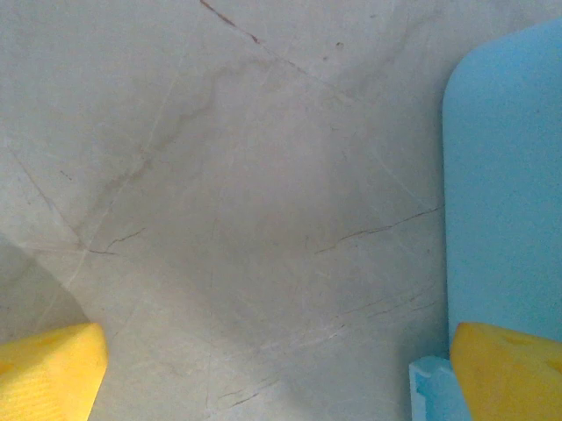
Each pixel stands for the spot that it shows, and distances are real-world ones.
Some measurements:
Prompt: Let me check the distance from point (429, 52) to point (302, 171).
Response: 5.6 cm

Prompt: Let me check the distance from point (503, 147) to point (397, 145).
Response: 3.0 cm

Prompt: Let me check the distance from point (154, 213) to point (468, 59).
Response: 10.3 cm

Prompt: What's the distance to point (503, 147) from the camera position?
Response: 8.9 cm

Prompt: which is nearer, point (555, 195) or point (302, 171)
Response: point (555, 195)

